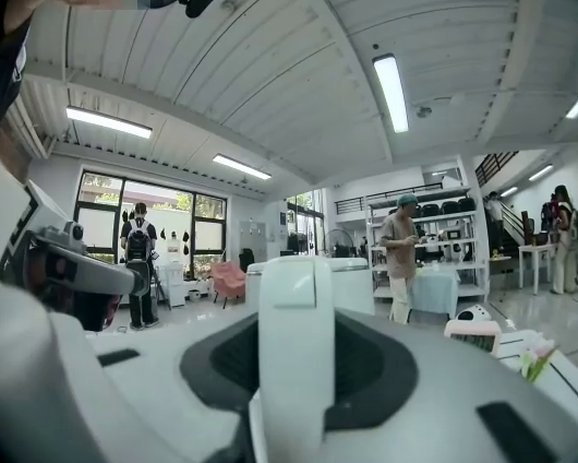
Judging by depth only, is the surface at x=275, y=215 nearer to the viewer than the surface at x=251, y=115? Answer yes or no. No.
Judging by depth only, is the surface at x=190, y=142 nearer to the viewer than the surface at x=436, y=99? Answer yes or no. No.
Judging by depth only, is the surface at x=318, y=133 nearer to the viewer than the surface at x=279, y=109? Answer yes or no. No.
